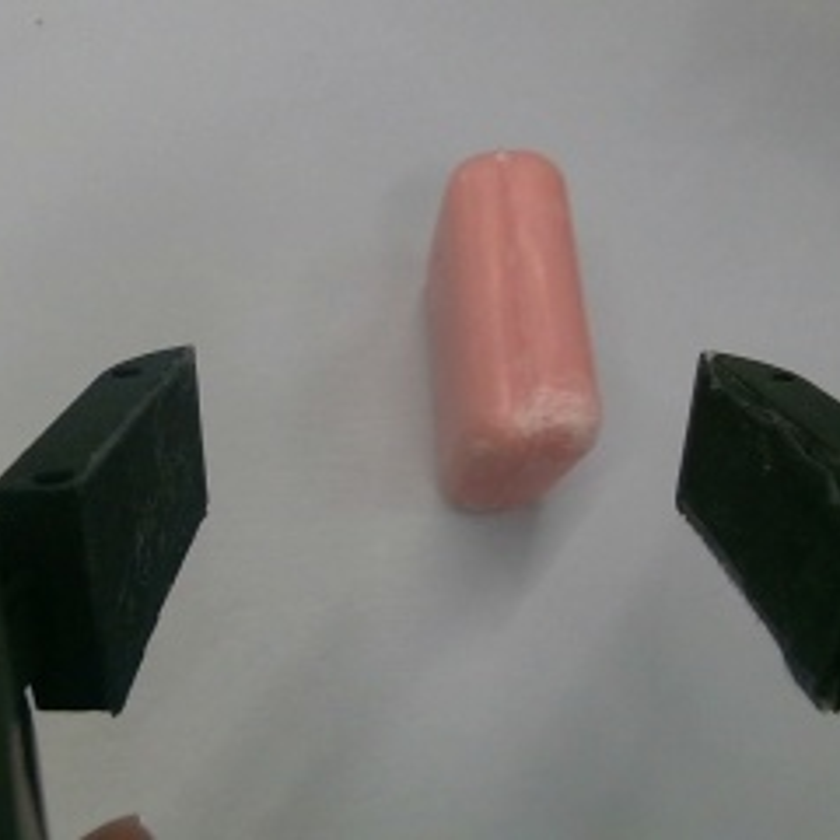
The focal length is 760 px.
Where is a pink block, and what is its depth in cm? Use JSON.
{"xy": [509, 330], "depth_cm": 16.1}
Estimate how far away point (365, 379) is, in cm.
21.3
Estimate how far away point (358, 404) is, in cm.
21.0
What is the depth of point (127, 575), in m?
0.083
